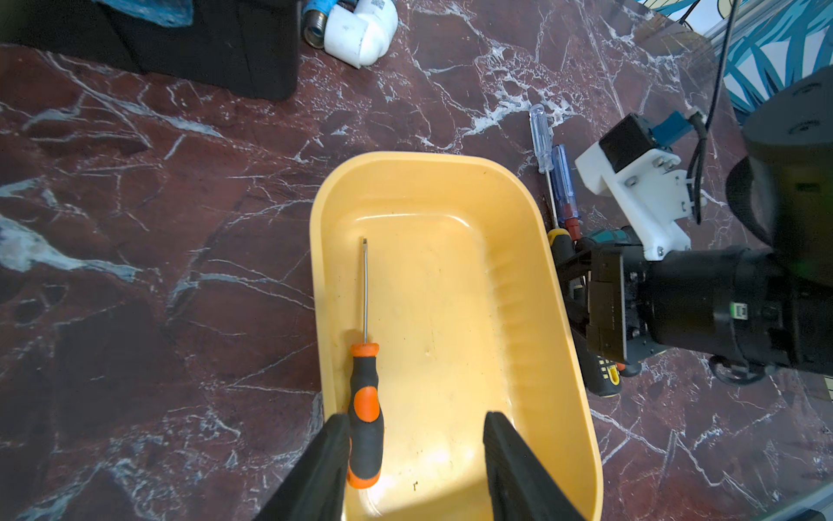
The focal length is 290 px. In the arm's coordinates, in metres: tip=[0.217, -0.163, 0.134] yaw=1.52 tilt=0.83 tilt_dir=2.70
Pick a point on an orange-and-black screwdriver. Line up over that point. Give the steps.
Orange-and-black screwdriver: at (365, 406)
Going straight down, the gripper lands at: (353, 386)
Gap right in the image ≈ 0.008 m
Gap up in the image ≈ -0.011 m
Image right, in the arm's axes = (cos(yaw), sin(yaw)) = (cos(1.52), sin(1.52)) = (0.051, 0.999)
Image up, in the arm's axes = (-sin(yaw), cos(yaw)) = (-0.999, 0.051)
Move = gap right × image right + gap up × image up = 0.008 × (0.051, 0.999) + (-0.011) × (-0.999, 0.051) = (0.011, 0.007) m
New position = tip + move = (0.217, -0.163) + (0.011, 0.007) = (0.228, -0.156) m
Distance to move = √(0.011² + 0.007²) = 0.013 m
Lined up already (within 0.02 m)? 0.013 < 0.02, so yes
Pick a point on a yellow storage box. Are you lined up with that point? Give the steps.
Yellow storage box: at (450, 316)
Going straight down, the gripper lands at: (353, 386)
Gap right in the image ≈ 0.080 m
Gap up in the image ≈ 0.046 m
Image right, in the arm's axes = (cos(yaw), sin(yaw)) = (cos(1.52), sin(1.52)) = (0.051, 0.999)
Image up, in the arm's axes = (-sin(yaw), cos(yaw)) = (-0.999, 0.051)
Move = gap right × image right + gap up × image up = 0.080 × (0.051, 0.999) + 0.046 × (-0.999, 0.051) = (-0.042, 0.082) m
New position = tip + move = (0.217, -0.163) + (-0.042, 0.082) = (0.175, -0.081) m
Distance to move = √((-0.042)² + 0.082²) = 0.092 m
Lined up (within 0.02 m)? 0.092 ≥ 0.02, so no
